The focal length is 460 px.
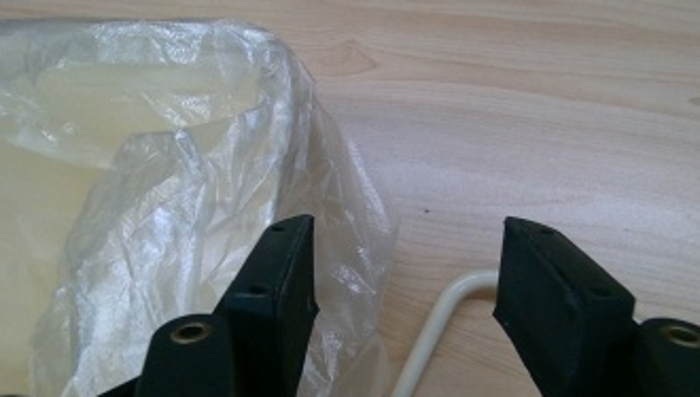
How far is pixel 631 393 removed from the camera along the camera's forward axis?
0.064 metres

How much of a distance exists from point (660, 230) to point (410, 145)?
0.134 m

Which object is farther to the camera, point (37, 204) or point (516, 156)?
point (516, 156)

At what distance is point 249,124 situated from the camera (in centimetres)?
11.6

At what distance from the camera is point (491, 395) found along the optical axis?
213 millimetres

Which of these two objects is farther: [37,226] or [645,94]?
[645,94]

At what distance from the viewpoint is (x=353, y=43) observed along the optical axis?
302 mm

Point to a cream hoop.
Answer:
(429, 334)

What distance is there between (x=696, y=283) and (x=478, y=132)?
0.422 ft

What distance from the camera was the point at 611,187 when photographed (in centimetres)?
22.8

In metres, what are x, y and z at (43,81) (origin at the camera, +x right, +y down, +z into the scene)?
(-0.115, -0.044, 0.180)

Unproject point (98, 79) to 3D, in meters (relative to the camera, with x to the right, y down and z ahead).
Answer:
(-0.092, -0.043, 0.175)

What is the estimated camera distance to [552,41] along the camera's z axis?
0.263 m

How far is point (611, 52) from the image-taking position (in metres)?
0.251

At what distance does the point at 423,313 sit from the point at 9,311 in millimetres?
188

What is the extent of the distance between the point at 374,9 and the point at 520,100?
0.116 metres

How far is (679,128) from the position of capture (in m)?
0.228
